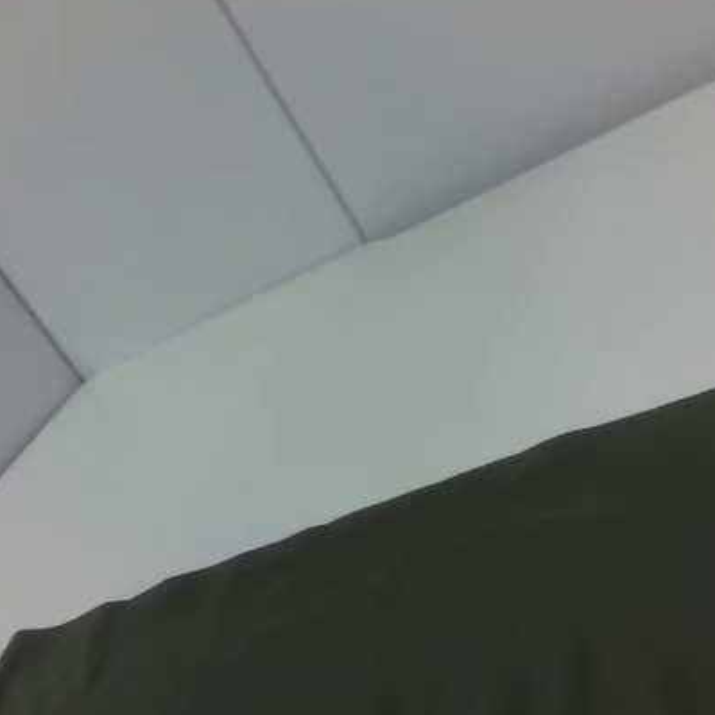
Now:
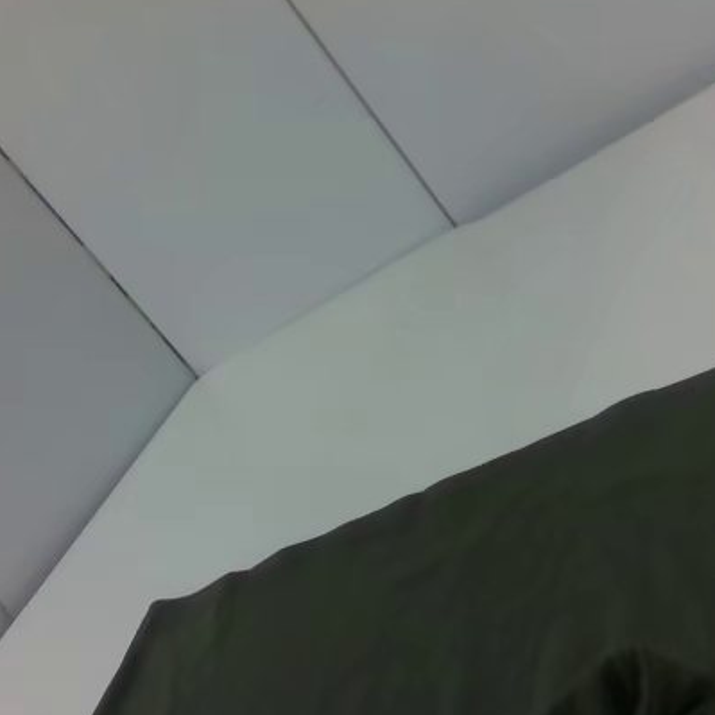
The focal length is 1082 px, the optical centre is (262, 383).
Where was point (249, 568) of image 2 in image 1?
[130, 599]
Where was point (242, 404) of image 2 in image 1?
[131, 413]
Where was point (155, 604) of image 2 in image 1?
[18, 634]
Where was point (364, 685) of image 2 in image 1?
out of view
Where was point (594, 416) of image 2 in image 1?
[519, 453]
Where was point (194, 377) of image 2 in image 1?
[79, 381]
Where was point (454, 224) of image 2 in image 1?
[365, 240]
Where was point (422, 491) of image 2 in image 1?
[327, 524]
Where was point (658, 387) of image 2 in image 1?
[591, 426]
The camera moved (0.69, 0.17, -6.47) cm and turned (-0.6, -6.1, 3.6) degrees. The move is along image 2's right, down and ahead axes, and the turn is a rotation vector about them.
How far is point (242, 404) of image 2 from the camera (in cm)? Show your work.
Same point in image 1: (131, 413)
Lens distortion: small
Without the rotation = (131, 413) rotated by (0.6, 6.1, -3.6) degrees = (249, 406)
Disparity in x = 249 - 242 = 7 px, too small to triangulate
Estimated depth ~ 112.8 cm
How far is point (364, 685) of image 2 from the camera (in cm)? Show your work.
Same point in image 1: out of view, so can't triangulate
Estimated depth ~ 52.2 cm
